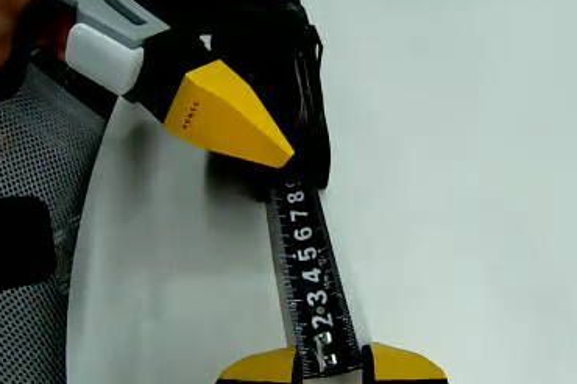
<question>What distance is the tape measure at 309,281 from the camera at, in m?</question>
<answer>Roughly 0.12 m from the viewpoint.</answer>
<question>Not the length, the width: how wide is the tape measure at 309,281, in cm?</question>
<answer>Somewhere near 2 cm.</answer>
